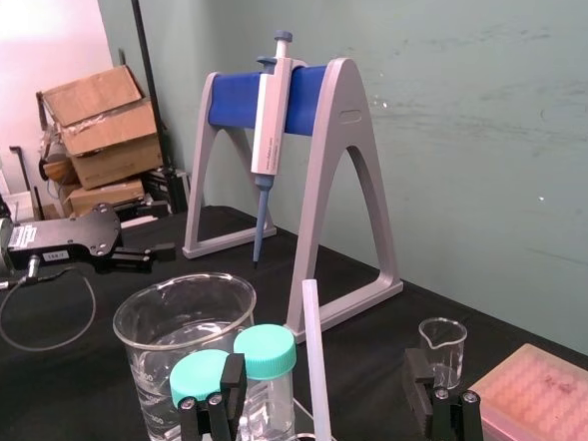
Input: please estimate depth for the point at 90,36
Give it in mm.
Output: 2374
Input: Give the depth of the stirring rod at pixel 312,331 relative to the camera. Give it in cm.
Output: 17.1
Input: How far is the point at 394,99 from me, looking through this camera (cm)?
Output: 78.1
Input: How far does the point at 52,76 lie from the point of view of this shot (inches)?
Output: 90.5
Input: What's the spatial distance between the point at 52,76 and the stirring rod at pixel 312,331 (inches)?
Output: 106.3
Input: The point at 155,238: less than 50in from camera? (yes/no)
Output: yes
